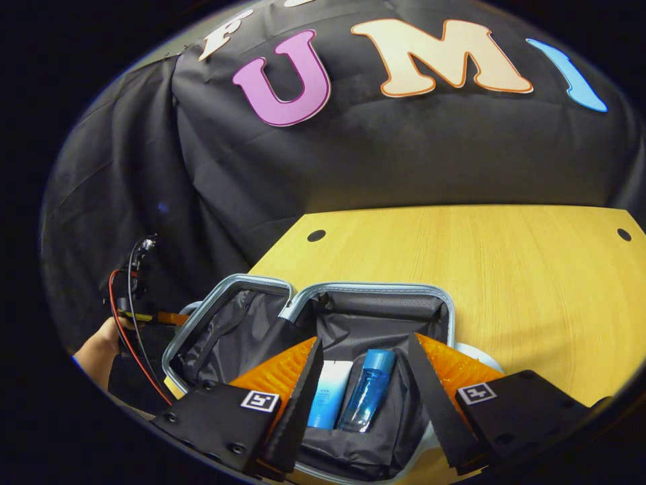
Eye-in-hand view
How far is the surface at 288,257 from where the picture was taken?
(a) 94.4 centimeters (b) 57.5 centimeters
b
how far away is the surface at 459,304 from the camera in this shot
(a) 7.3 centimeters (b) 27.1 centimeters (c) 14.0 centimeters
b
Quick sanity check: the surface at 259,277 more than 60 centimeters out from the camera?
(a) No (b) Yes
a
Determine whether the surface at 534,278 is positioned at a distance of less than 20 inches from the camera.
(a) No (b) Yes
b
